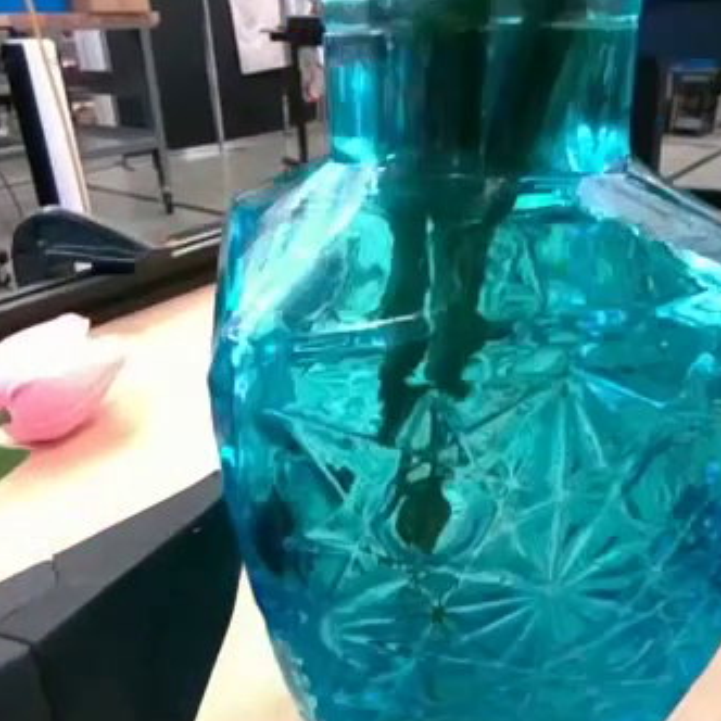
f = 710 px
1. Measured horizontally, which side edge of the photo is a shorter distance from the pink tulip at (44, 383): left or right?
left
2. From the wrist camera's view, which side of the pink tulip at (44, 383) faces away from the gripper: right or left?
left
